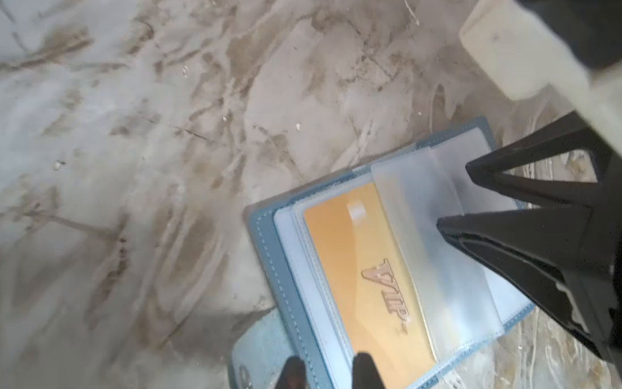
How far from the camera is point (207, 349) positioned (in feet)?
0.530

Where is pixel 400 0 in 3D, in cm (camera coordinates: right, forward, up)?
(5.7, 23.0, 11.4)

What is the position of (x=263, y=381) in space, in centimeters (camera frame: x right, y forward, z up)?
(-1.9, 16.0, -6.9)

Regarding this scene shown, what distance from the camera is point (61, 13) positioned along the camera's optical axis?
16.7 centimetres

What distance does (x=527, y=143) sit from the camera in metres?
0.168

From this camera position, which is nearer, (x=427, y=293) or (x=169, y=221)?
(x=169, y=221)

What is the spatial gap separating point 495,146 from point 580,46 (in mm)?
154

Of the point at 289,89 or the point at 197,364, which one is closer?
the point at 197,364

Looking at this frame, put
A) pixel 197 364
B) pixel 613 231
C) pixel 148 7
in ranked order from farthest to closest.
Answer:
1. pixel 148 7
2. pixel 197 364
3. pixel 613 231

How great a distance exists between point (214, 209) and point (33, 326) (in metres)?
0.073

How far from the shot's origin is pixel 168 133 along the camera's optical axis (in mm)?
172

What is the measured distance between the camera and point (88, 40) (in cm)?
16.9

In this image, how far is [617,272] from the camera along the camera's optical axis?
0.107 meters

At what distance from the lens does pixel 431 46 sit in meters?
0.232

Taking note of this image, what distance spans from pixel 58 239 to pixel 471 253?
0.174 metres

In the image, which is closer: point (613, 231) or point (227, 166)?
point (613, 231)

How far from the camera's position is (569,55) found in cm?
8.3

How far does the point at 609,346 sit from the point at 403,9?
19.2cm

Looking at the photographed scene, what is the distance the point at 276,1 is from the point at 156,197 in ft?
0.378

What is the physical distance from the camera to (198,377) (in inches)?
6.25

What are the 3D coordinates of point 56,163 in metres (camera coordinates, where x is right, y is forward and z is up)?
(-0.101, 0.157, 0.012)

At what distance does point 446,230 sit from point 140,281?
0.135 meters

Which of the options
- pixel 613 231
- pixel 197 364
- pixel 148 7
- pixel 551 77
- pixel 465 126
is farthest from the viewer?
pixel 465 126
